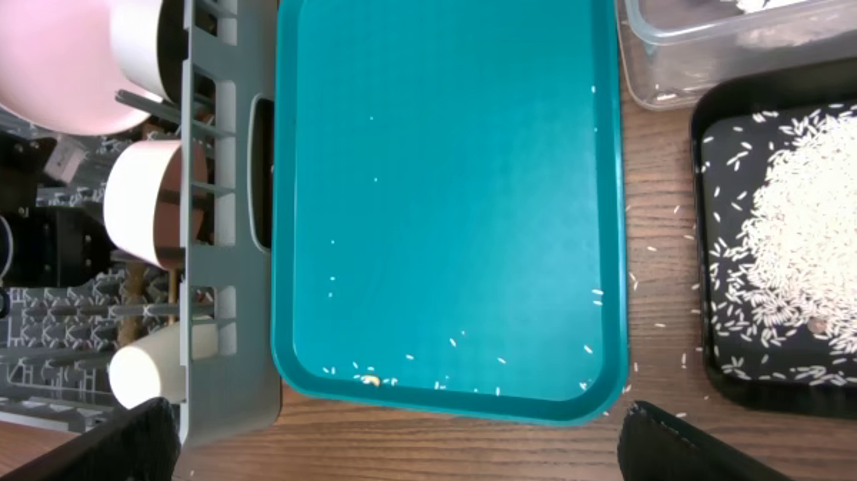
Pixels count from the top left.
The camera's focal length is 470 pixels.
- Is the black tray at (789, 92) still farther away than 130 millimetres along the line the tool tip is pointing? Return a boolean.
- True
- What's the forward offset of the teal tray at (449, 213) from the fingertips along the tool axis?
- Around 28.6 centimetres
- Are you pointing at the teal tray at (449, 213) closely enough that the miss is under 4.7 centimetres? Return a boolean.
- False
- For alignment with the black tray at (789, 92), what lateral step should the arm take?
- Right: 22.8 centimetres
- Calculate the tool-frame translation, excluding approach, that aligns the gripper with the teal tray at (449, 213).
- Right: 4.1 centimetres and down: 5.5 centimetres
